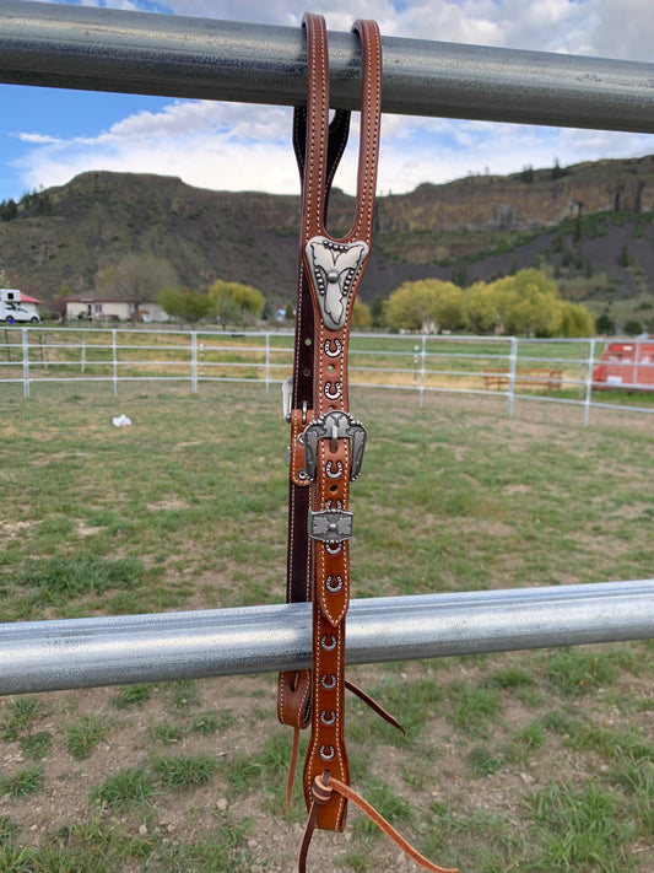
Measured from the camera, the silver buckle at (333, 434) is 49.9 cm away.
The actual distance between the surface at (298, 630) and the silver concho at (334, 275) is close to 27.0 cm.
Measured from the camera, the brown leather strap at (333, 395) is 52.3 cm away.
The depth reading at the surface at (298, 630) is 52.3 cm.
